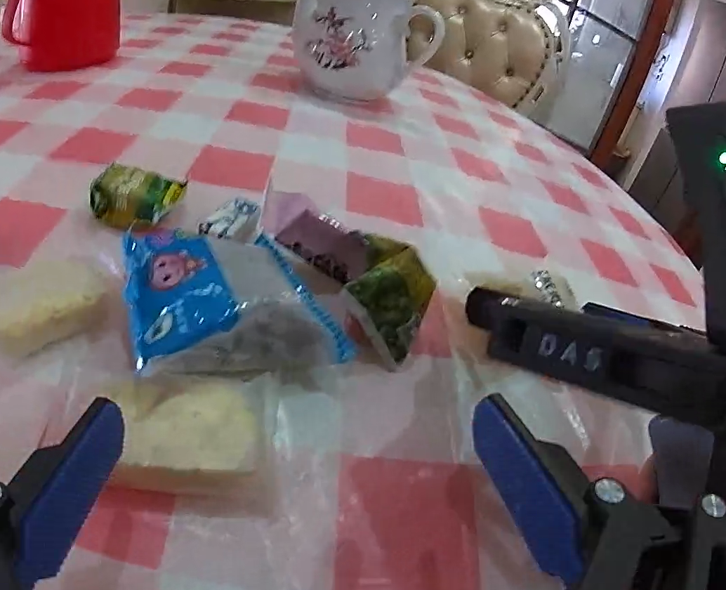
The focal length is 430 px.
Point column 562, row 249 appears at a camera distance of 337 millimetres.
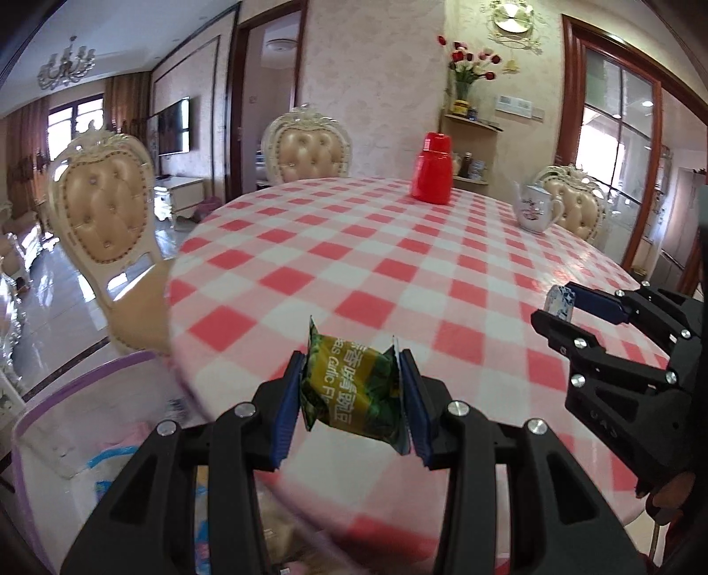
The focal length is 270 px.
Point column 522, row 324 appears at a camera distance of 308 millimetres.
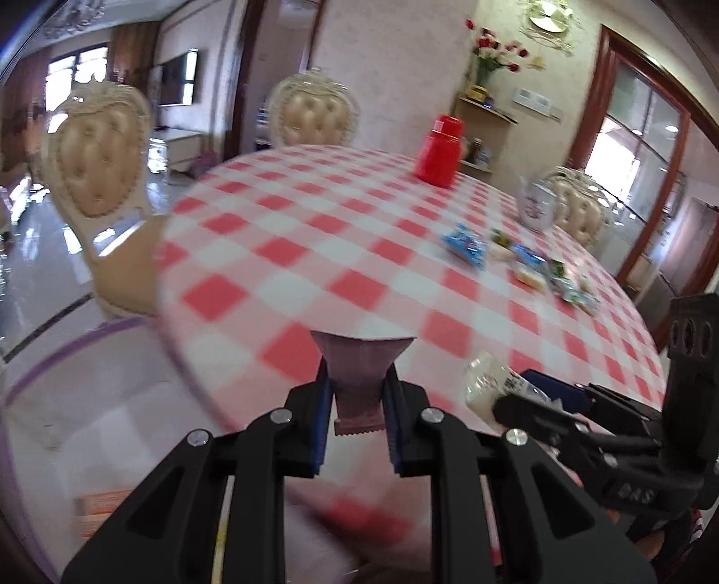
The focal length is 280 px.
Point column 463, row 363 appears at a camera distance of 261 millimetres.
